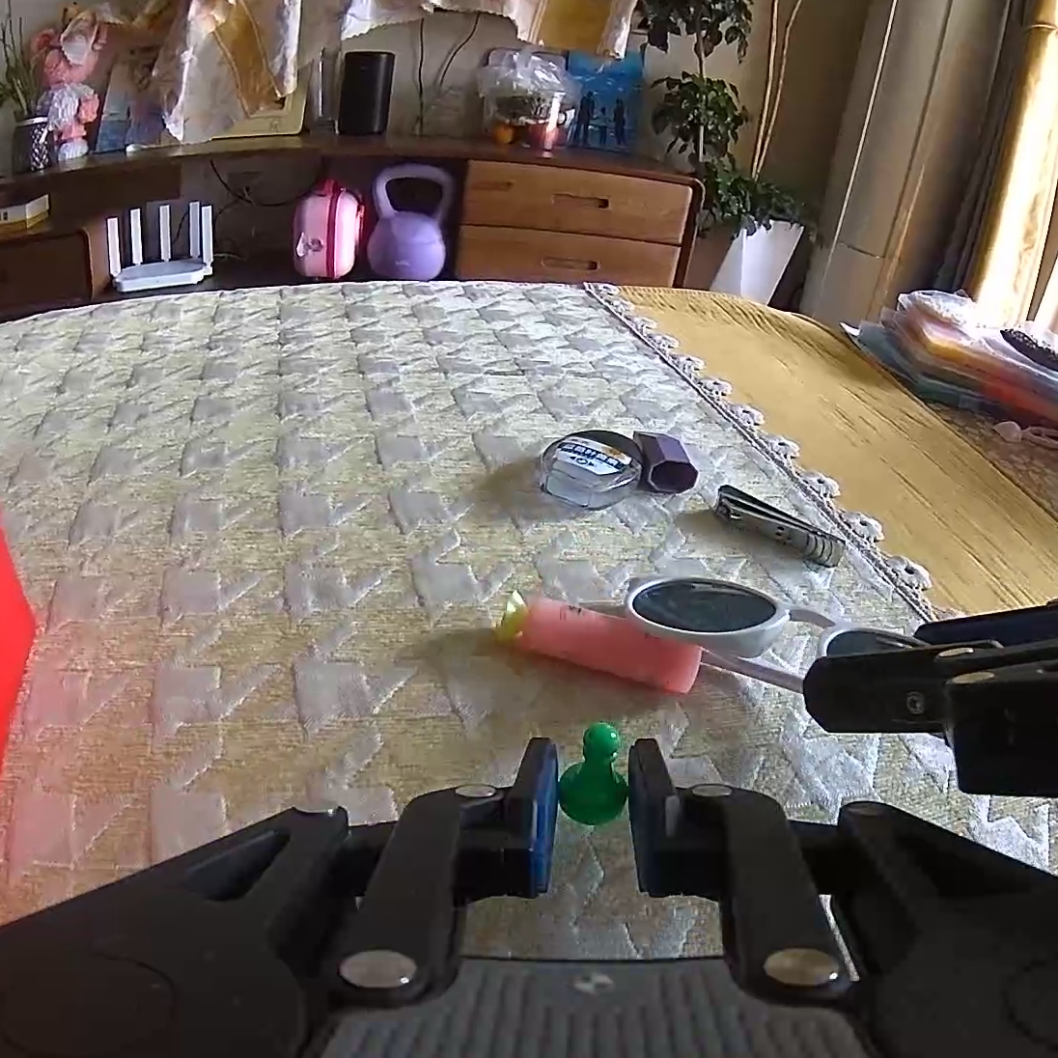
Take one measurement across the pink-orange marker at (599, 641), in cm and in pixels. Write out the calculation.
Real size ~ 6.0 cm
Edge pixels: (503, 614), (698, 669)
Size in the image = sqrt((698 - 503)**2 + (669 - 614)**2) = 203 px
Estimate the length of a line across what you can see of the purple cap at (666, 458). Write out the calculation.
Real size ~ 2.6 cm
Edge pixels: (662, 434), (672, 494)
Size in the image = sqrt((672 - 662)**2 + (494 - 434)**2) = 61 px
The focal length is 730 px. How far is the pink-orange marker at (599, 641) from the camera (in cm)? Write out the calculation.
Distance = focal length * real size / size in the image = 730 * 6.0 / 203 = 21.6 cm
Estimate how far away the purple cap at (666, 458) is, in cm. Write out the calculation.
Distance = focal length * real size / size in the image = 730 * 2.6 / 61 = 31.1 cm
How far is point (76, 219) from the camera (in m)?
1.17
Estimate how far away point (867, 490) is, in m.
0.34
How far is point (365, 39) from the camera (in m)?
1.27
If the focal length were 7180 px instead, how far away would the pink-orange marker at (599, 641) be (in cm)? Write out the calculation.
Distance = focal length * real size / size in the image = 7180 * 6.0 / 203 = 212.2 cm
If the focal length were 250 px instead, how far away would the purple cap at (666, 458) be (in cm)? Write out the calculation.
Distance = focal length * real size / size in the image = 250 * 2.6 / 61 = 10.7 cm
